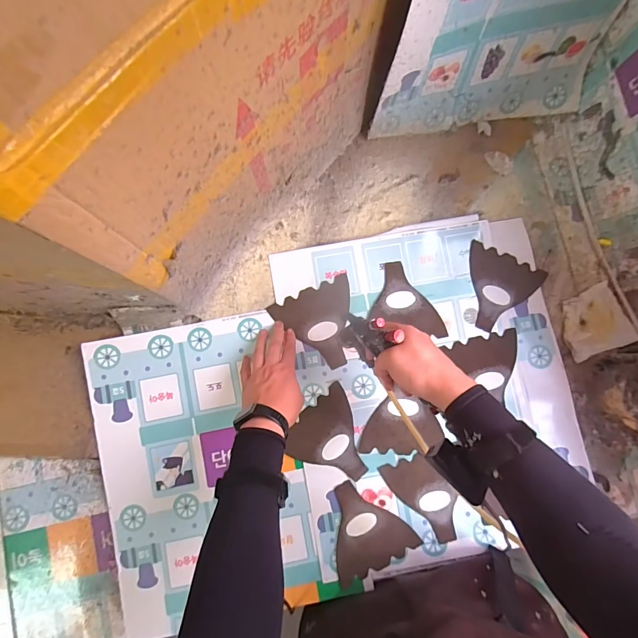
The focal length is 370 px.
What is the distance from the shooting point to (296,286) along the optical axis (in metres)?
0.603

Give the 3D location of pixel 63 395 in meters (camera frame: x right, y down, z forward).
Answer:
(-0.410, 0.124, 0.589)

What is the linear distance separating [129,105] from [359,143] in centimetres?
45.7

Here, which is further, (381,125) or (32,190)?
(381,125)

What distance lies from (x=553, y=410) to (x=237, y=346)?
0.522 metres

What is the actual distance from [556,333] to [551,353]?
0.034m

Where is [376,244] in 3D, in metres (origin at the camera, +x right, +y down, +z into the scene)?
(0.096, -0.125, 0.611)

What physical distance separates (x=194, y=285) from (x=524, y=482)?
0.462m

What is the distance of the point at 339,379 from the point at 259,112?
1.270 ft

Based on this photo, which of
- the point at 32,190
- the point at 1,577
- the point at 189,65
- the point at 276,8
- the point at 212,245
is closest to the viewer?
the point at 32,190

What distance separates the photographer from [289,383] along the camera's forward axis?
0.510 metres

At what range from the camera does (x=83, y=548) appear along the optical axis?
569mm

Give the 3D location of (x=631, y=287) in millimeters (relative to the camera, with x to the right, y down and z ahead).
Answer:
(508, -51, 595)

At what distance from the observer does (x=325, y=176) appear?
631 millimetres

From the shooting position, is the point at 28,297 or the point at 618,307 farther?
the point at 618,307

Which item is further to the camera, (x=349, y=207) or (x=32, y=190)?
(x=349, y=207)

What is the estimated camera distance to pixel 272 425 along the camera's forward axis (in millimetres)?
456

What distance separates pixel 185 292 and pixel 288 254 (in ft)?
0.579

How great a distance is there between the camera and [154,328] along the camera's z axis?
59.7 centimetres

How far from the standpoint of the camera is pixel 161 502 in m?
0.572

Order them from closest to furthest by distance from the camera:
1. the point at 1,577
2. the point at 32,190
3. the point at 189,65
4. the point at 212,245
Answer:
the point at 32,190 → the point at 189,65 → the point at 212,245 → the point at 1,577

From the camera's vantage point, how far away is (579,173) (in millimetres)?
627

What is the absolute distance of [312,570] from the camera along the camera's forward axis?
0.566 meters
